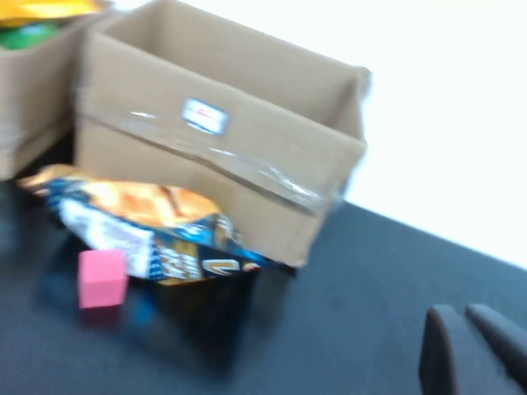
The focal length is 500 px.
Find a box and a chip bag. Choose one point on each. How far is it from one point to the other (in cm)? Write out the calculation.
Box: at (202, 103), depth ≈ 49.3 cm
Chip bag: at (174, 234), depth ≈ 45.4 cm
Difference in the image plane ≈ 13.0 cm
Depth difference = 49.3 − 45.4 = 3.9 cm
Distance = √(difference in the image plane² + depth difference²) = √(13.0² + 3.9²) = 13.6 cm
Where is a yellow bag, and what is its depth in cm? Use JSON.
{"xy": [17, 12], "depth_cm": 48.9}
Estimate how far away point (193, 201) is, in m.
0.508
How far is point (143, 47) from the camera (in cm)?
63.1
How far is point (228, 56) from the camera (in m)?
0.644
